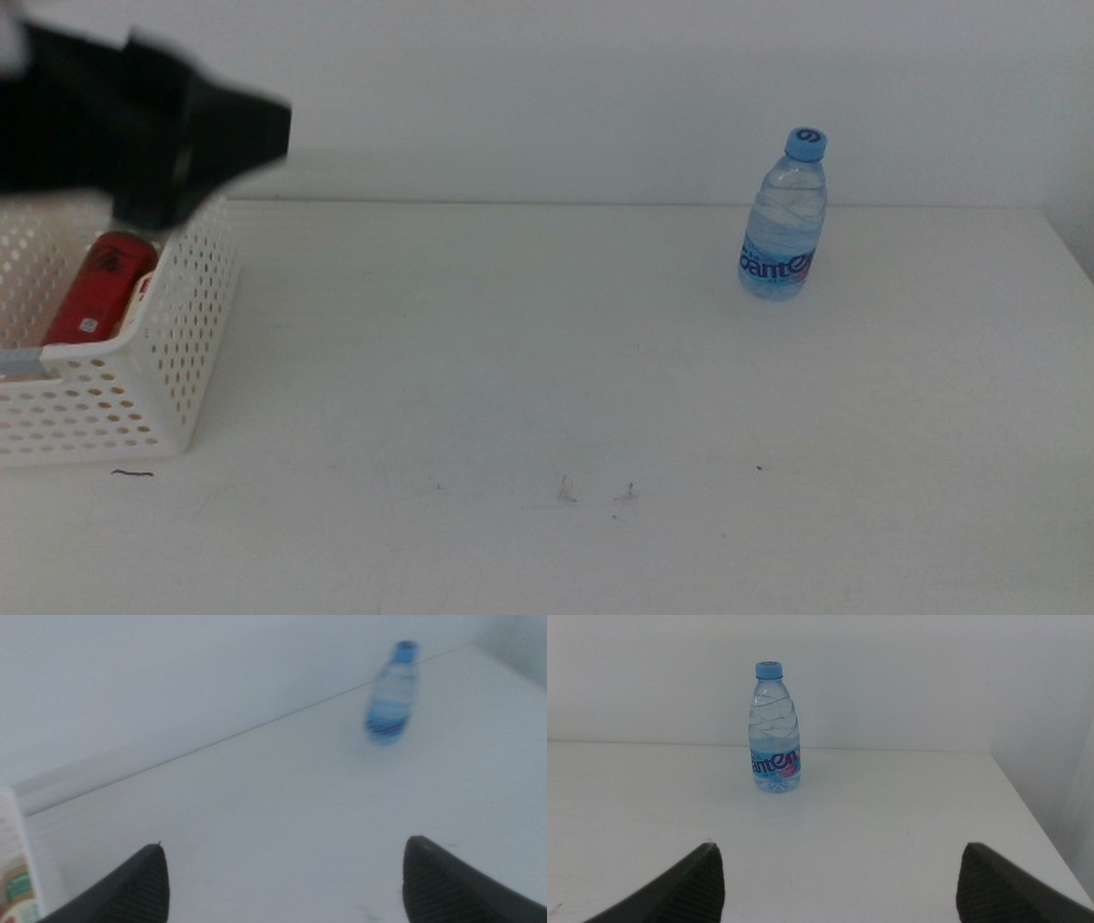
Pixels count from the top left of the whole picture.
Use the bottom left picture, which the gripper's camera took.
Question: With 60 cm more along my pointing direction, would I still be short of the green-and-tan label at pixel (15, 889)? (yes/no)
Answer: no

Question: Sideways move to line up with the green-and-tan label at pixel (15, 889), please. Use a full sentence.
Answer: The off-center distance of the green-and-tan label at pixel (15, 889) from the gripper centerline is 29.6 cm to the left.

